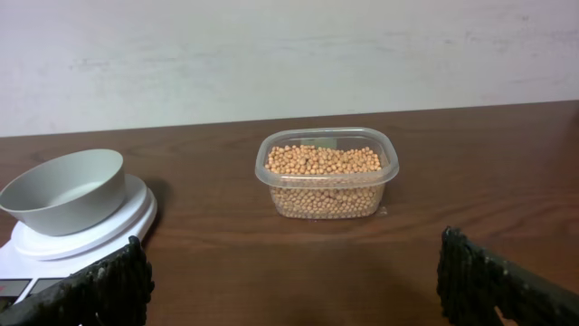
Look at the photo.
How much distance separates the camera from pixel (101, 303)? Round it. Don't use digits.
Eight centimetres

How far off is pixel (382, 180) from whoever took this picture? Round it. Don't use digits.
Thirty centimetres

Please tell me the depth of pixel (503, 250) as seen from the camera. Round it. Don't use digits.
Twenty-nine centimetres

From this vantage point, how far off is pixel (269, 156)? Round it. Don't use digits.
Thirty-six centimetres

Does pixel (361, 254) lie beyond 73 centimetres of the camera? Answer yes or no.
No

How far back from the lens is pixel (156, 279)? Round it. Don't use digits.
Thirty centimetres

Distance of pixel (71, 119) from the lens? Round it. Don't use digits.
Sixty-five centimetres

